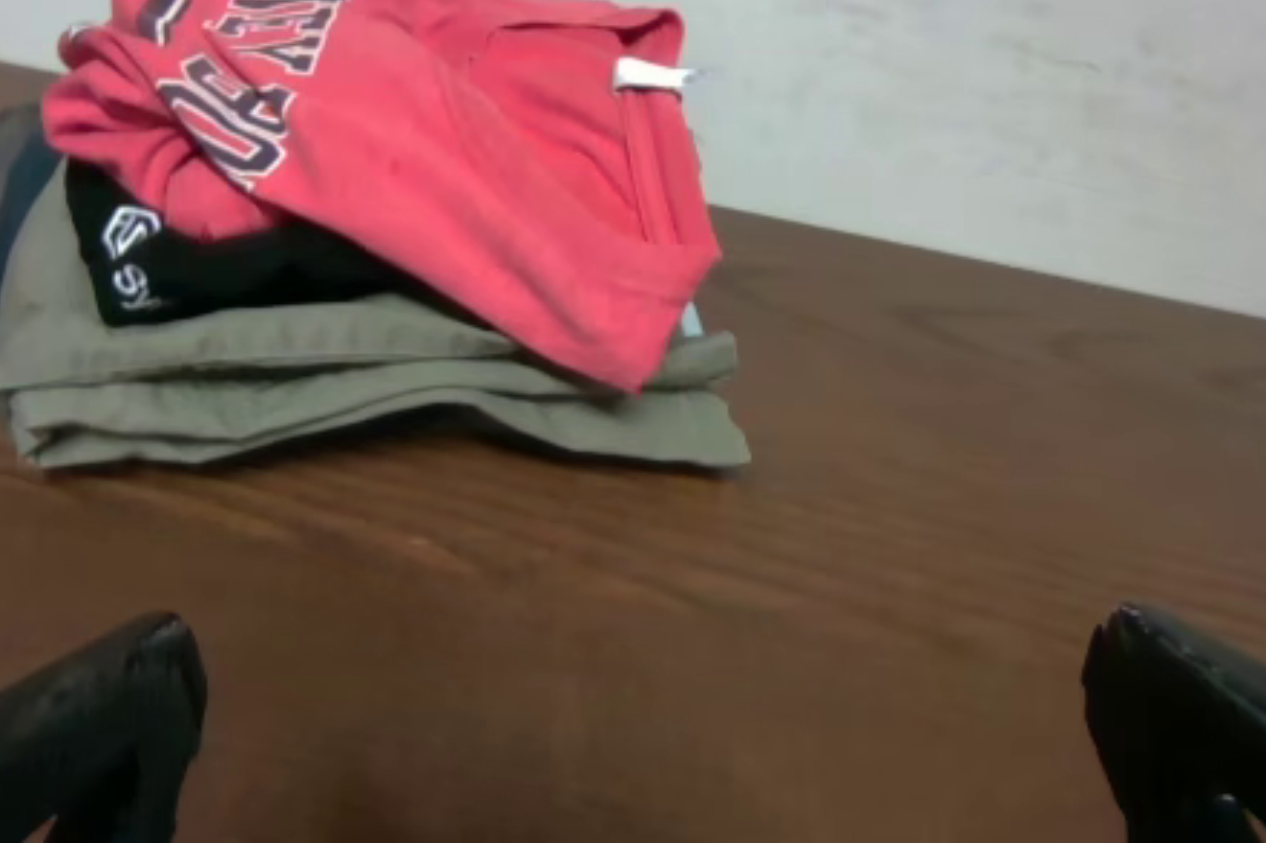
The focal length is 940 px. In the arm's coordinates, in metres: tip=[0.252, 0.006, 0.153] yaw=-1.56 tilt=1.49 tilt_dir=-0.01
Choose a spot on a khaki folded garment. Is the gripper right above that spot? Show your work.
Khaki folded garment: pixel (355, 384)
Where the gripper would land: below the image
Gap right in the image ≈ -0.074 m
Gap up in the image ≈ 0.198 m
Image right, in the arm's axes = (cos(yaw), sin(yaw)) = (cos(-1.56), sin(-1.56)) = (0.011, -1.000)
Image up, in the arm's axes = (-sin(yaw), cos(yaw)) = (1.000, 0.011)
Move = gap right × image right + gap up × image up = -0.074 × (0.011, -1.000) + 0.198 × (1.000, 0.011) = (0.197, 0.076) m
Target = tip + move = (0.252, 0.006) + (0.197, 0.076) = (0.449, 0.082) m
Length of the move = √(0.197² + 0.076²) = 0.211 m
Lined up (within 0.02 m)? 0.211 ≥ 0.02, so no
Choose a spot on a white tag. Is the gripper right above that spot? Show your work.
White tag: pixel (648, 76)
Where the gripper would land: below the image
Gap right in the image ≈ 0.006 m
Gap up in the image ≈ 0.295 m
Image right, in the arm's axes = (cos(yaw), sin(yaw)) = (cos(-1.56), sin(-1.56)) = (0.011, -1.000)
Image up, in the arm's axes = (-sin(yaw), cos(yaw)) = (1.000, 0.011)
Move = gap right × image right + gap up × image up = 0.006 × (0.011, -1.000) + 0.295 × (1.000, 0.011) = (0.295, -0.003) m
Target = tip + move = (0.252, 0.006) + (0.295, -0.003) = (0.547, 0.003) m
Length of the move = √(0.295² + (-0.003)²) = 0.295 m
Lined up (within 0.02 m)? 0.295 ≥ 0.02, so no
